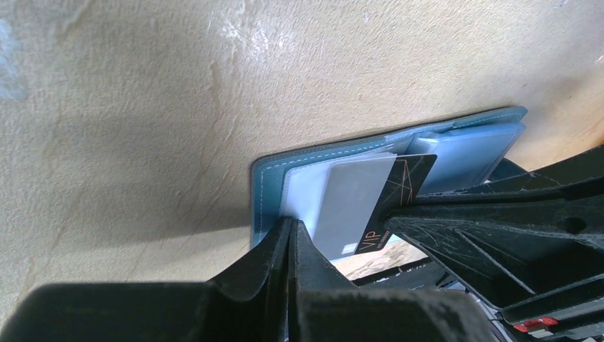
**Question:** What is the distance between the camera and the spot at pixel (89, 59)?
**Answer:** Around 6.7 cm.

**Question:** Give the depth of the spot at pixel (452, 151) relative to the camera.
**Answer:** Around 15.3 cm.

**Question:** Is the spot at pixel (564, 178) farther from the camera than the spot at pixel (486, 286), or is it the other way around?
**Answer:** The spot at pixel (486, 286).

